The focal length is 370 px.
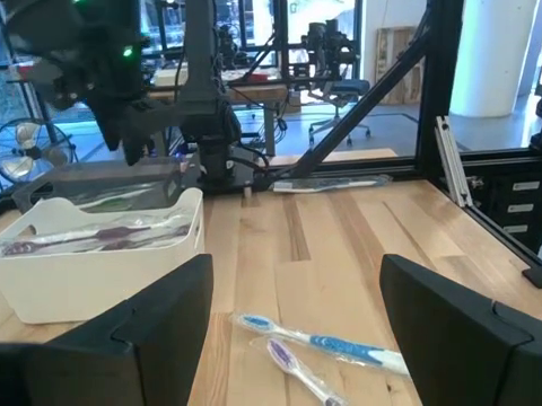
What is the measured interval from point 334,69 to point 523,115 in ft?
9.24

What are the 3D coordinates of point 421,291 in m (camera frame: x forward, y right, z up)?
(0.084, 0.035, -0.020)

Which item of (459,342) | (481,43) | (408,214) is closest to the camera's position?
(459,342)

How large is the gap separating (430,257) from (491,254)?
7.0 centimetres

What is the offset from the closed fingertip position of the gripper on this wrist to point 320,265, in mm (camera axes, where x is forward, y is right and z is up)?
(311, 46, -52)

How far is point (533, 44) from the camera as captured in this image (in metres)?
3.57

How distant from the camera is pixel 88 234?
0.37 metres

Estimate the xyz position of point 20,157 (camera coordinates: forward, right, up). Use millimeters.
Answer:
(2878, -1988, 363)

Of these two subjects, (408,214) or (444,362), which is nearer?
(444,362)

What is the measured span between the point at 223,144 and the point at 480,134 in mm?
3402

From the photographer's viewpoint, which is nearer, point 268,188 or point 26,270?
point 26,270

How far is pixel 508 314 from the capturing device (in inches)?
2.73

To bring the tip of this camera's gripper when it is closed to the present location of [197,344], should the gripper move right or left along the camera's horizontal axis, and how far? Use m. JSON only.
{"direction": "left", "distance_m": 0.028}

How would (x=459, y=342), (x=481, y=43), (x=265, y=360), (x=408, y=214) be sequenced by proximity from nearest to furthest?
1. (x=459, y=342)
2. (x=265, y=360)
3. (x=408, y=214)
4. (x=481, y=43)

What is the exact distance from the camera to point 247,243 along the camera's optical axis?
18.74 inches

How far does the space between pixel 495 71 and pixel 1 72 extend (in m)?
5.03

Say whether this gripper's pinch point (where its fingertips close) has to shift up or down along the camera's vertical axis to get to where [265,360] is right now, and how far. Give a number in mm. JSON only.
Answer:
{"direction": "down", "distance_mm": 111}

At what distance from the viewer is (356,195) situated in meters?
0.59

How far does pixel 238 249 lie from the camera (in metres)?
0.46

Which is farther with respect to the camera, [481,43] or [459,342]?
[481,43]

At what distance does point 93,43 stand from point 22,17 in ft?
0.22

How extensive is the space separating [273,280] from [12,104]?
4.65m

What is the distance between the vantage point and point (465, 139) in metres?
3.21

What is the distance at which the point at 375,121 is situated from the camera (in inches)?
160.09

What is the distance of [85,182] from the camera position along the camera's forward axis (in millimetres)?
531

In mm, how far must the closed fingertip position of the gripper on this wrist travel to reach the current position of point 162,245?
292

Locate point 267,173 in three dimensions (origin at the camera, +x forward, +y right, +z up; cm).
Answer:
(64.1, -0.7, 5.2)
